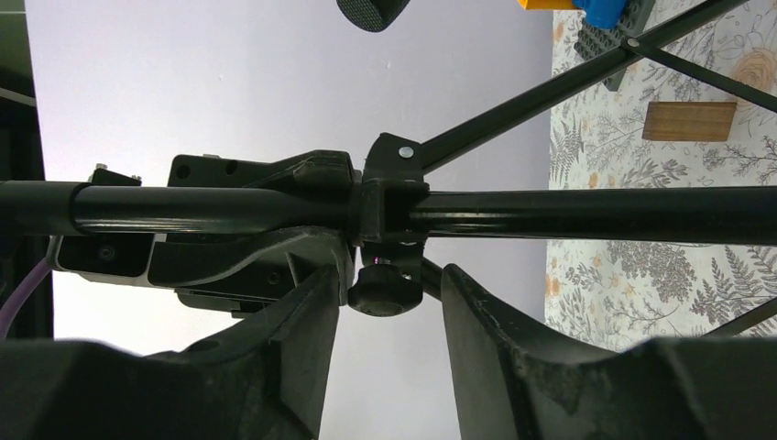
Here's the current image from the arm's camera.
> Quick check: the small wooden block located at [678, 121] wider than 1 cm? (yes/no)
Yes.
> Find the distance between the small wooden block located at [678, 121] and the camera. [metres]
0.303 m.
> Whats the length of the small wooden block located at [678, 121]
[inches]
2.5 in.
